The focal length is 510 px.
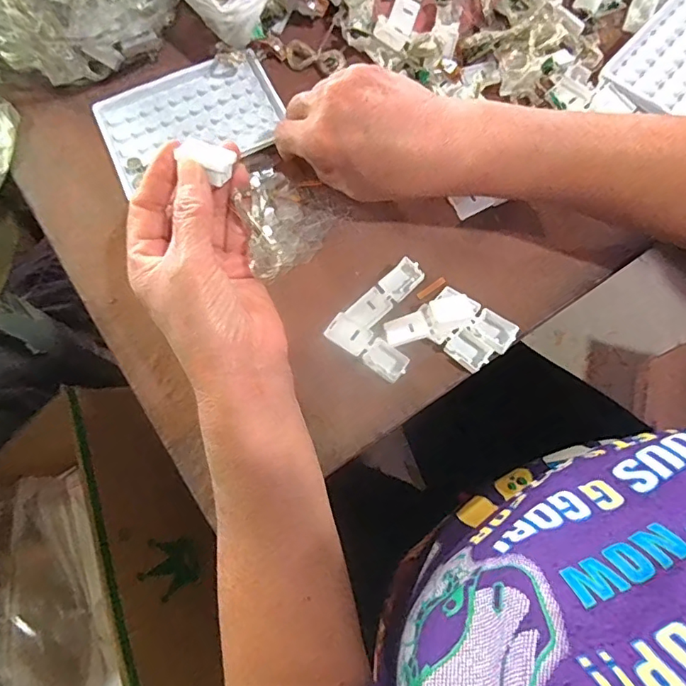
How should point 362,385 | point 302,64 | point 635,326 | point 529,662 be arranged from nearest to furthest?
point 529,662, point 362,385, point 302,64, point 635,326

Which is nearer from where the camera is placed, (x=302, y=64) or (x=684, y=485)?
(x=684, y=485)

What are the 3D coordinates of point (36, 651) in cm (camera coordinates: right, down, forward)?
(-41.8, 42.1, 70.0)

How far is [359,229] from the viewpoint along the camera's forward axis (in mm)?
360

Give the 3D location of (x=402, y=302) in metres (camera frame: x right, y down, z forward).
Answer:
(0.040, -0.027, 0.342)

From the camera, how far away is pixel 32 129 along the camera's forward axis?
1.301 feet

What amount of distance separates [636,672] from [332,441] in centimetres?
18.2

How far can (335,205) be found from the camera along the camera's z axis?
36.5cm

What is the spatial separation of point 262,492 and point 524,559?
0.127m

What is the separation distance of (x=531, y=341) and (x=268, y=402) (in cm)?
95.9

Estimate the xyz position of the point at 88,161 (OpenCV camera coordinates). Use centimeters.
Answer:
(-19.0, -13.5, 38.2)

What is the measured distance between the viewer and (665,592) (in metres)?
0.203

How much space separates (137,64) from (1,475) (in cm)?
62.1

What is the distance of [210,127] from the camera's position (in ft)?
1.276

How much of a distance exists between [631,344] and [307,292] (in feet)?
3.178

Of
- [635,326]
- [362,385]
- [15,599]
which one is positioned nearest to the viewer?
[362,385]

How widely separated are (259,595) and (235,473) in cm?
6.2

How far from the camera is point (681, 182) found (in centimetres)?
27.3

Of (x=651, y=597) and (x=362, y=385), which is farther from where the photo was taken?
(x=362, y=385)

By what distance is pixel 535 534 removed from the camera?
9.47 inches

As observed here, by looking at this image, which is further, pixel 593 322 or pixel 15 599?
pixel 593 322

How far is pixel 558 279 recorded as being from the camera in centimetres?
34.4

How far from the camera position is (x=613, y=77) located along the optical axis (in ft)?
1.245
